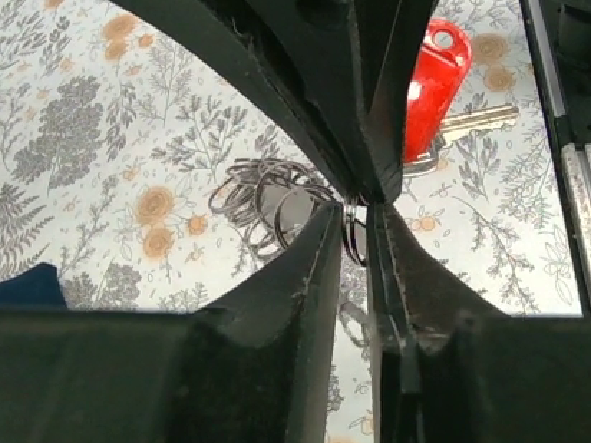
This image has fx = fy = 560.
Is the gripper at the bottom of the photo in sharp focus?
No, the dark gripper parts near the bottom look blurry.
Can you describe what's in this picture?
Black gripper fingers are closed around a thin metal loop above a pile of similar metal loops, with a red-headed key lying nearby on a surface with a plant pattern.
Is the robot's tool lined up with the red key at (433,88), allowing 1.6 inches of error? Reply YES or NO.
YES
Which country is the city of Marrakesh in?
Morocco
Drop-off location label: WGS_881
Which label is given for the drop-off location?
WGS_881
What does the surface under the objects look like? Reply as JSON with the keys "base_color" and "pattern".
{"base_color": "white", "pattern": "grey leaves and plants with orange flowers"}
